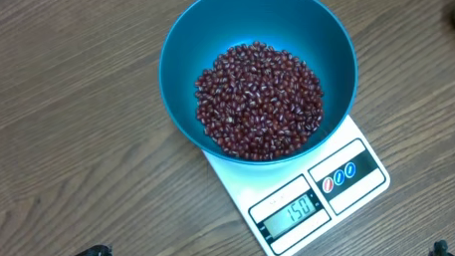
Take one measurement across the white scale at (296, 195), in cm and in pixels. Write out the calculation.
True span: about 15.2 cm
Opposite edges: (239, 210), (361, 132)
Span in pixels = sqrt((361 - 239)^2 + (210 - 132)^2) = 145 px
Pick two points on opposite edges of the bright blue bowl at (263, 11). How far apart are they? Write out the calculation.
True span: about 16.7 cm
Opposite edges: (159, 73), (356, 73)
Span in pixels = 356 - 159 = 197 px
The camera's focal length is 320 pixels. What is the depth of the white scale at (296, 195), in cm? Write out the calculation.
Distance = focal length * true span / span in pixels = 320 * 15.2 / 145 = 33.5 cm
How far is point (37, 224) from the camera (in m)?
0.329
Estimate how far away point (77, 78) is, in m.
0.372
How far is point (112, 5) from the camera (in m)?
0.398
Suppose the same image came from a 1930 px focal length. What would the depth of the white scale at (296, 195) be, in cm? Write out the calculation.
Distance = focal length * true span / span in pixels = 1930 * 15.2 / 145 = 202.3 cm
